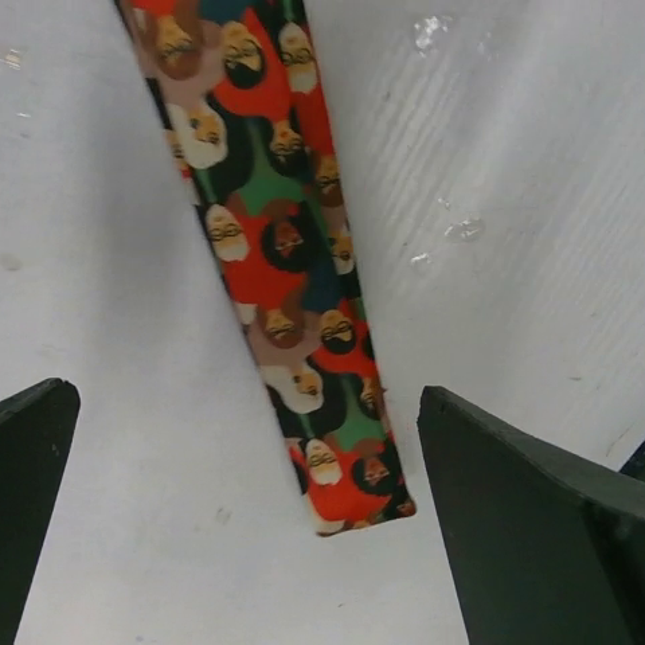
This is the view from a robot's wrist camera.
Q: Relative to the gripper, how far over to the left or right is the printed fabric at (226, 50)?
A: left: 0.6 cm
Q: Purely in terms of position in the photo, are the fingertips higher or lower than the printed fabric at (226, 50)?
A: lower
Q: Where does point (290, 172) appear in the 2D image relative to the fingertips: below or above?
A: above
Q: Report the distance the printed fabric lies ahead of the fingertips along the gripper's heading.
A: roughly 7.7 cm
